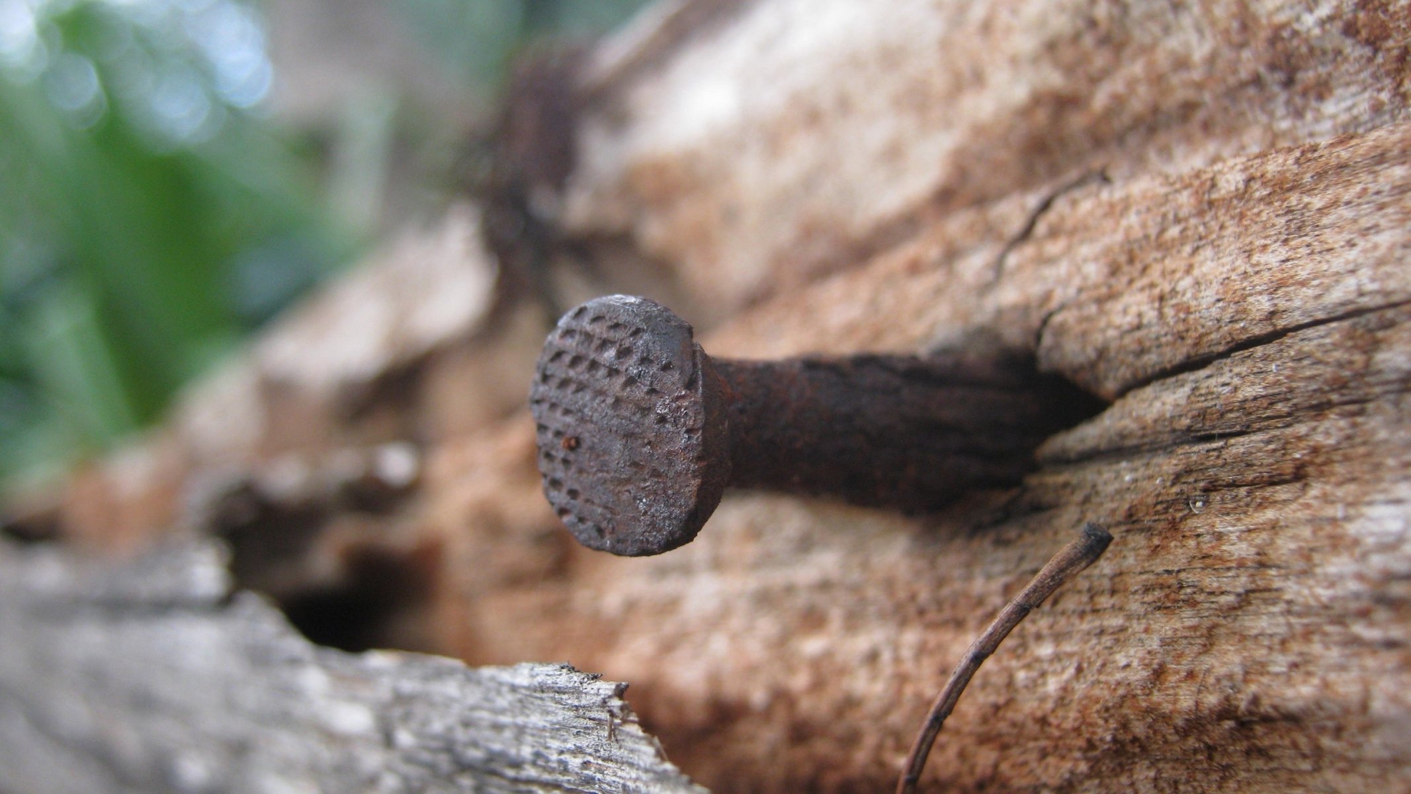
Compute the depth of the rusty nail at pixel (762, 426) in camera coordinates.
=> I'd say 3.6 cm.
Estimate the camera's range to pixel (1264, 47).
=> Pixel (1264, 47) sits about 3.7 cm away.
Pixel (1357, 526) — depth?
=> Roughly 3.0 cm from the viewpoint.
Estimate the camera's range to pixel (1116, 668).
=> 3.5 cm.
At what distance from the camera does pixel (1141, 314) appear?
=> Depth: 3.7 cm.
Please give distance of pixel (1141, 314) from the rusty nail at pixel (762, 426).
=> Just about 1.4 cm.
